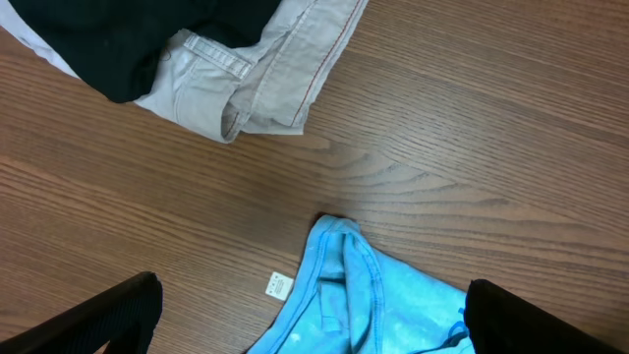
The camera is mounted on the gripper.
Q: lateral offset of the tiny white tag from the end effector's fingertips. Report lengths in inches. left: 1.4 inches
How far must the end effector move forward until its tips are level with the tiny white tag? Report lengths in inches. 7.1 inches
